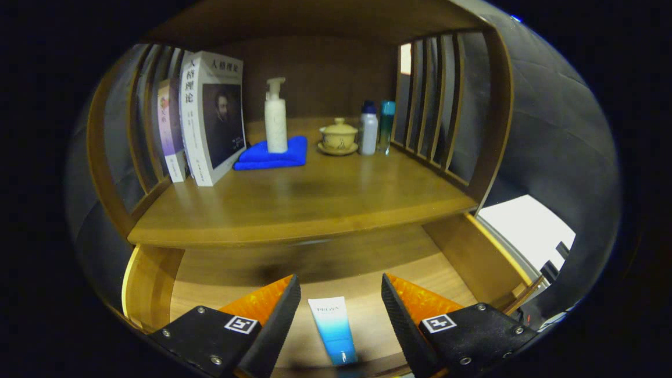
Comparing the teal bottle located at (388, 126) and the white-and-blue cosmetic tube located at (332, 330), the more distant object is the teal bottle.
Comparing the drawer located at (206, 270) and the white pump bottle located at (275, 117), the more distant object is the white pump bottle.
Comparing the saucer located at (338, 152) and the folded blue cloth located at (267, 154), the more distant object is the saucer.
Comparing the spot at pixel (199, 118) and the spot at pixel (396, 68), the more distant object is the spot at pixel (396, 68).
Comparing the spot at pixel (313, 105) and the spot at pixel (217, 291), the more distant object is the spot at pixel (313, 105).
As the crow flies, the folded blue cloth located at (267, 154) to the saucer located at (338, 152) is 0.140 m.
